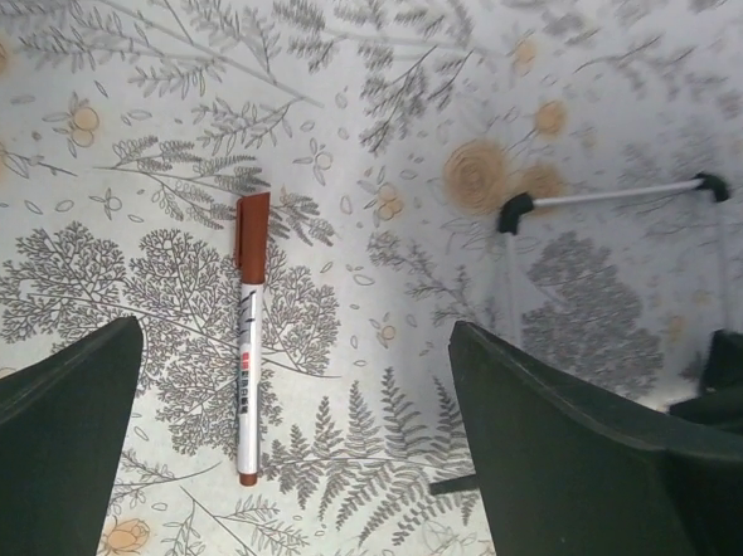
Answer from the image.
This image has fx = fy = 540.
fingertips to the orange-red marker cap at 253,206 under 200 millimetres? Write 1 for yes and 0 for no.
1
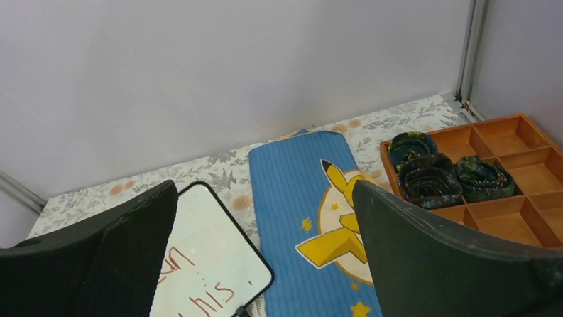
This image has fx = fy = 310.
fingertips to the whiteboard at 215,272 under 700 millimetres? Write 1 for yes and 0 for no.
1
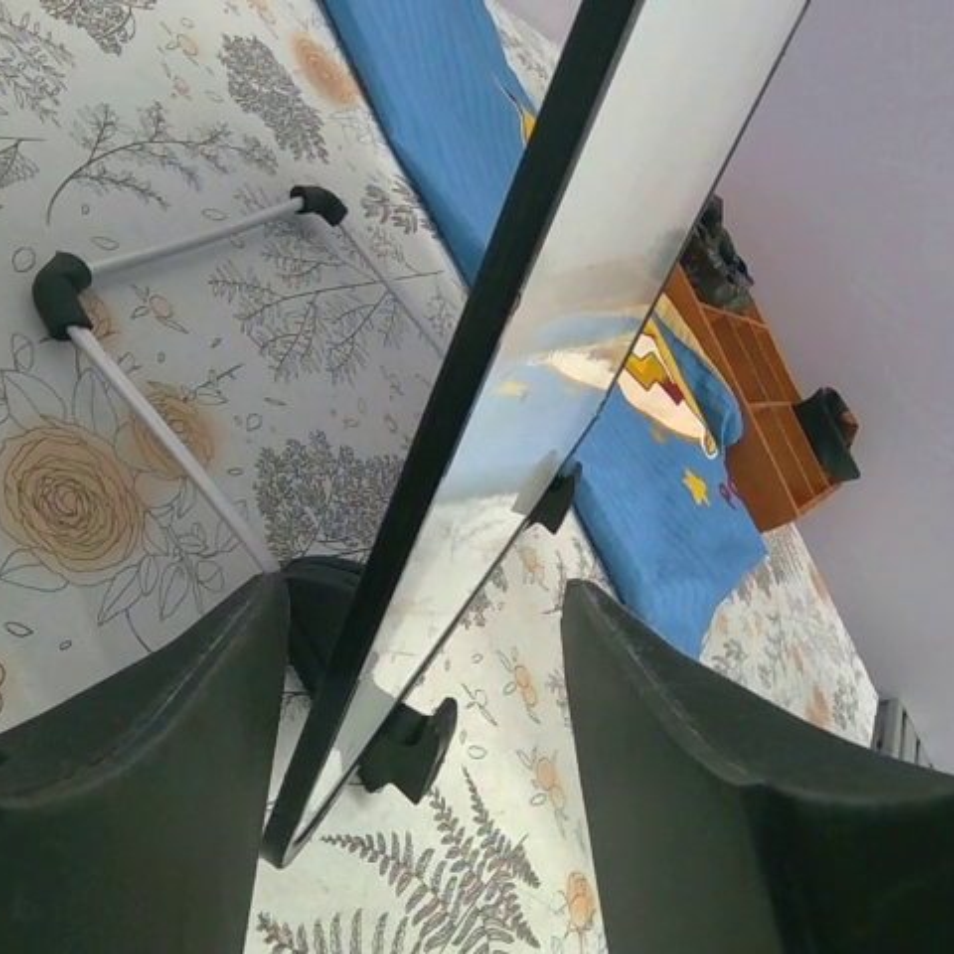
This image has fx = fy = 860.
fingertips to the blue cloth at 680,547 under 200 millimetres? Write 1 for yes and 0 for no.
0
